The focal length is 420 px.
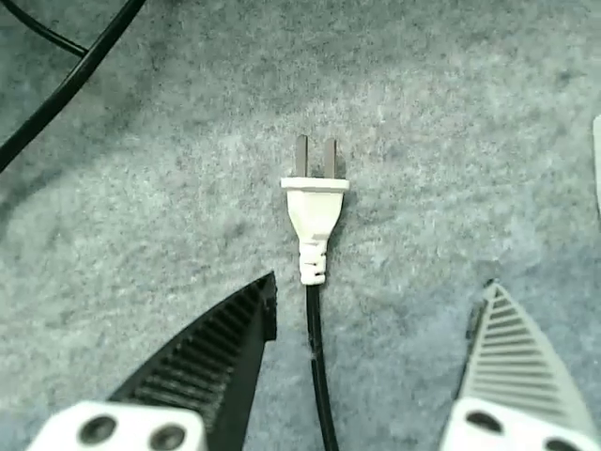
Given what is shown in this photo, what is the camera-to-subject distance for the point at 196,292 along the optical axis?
162 millimetres

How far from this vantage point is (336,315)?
161 mm

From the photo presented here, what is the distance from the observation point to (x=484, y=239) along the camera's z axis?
0.544 feet

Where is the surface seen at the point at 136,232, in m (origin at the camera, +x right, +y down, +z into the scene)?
(-0.064, 0.002, 0.164)

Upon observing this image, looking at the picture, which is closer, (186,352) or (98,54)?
(186,352)

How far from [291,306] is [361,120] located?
7.9 centimetres

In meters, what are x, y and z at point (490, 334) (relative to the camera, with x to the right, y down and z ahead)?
(0.045, 0.025, 0.100)

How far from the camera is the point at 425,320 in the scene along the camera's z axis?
0.162 metres

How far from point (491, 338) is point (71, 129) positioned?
16.6cm

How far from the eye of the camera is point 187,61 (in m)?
0.174

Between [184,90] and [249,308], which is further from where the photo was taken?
[184,90]

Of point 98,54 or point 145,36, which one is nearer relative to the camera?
point 98,54

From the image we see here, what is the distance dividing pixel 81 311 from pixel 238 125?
93mm

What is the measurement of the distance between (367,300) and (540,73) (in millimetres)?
116

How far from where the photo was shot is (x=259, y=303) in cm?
11.4

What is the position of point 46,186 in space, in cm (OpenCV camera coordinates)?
(-9.9, -1.6, 16.6)

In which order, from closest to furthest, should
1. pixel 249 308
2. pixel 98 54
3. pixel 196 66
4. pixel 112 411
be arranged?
pixel 112 411, pixel 249 308, pixel 98 54, pixel 196 66

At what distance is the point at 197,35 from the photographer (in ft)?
0.574

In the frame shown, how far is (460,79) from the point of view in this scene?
0.568 ft

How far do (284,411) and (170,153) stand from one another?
108 mm

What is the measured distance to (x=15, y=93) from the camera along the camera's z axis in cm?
17.1

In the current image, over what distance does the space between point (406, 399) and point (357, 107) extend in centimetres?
11.4

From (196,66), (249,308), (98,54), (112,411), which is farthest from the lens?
(196,66)
